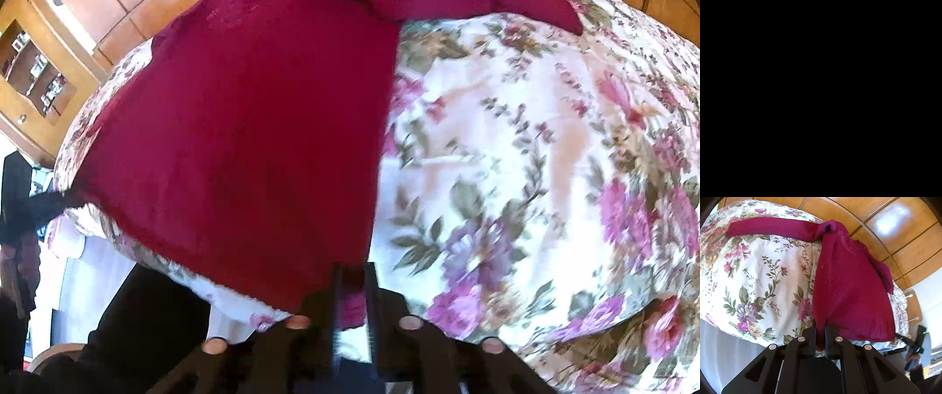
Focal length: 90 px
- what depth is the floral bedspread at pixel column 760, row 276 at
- ~12.0 cm
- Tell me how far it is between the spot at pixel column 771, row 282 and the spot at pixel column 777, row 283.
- ~1.0 cm
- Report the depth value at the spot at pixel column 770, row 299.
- ~12.3 cm
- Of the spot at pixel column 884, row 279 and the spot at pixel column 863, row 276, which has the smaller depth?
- The spot at pixel column 863, row 276
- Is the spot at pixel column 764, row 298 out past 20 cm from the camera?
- No
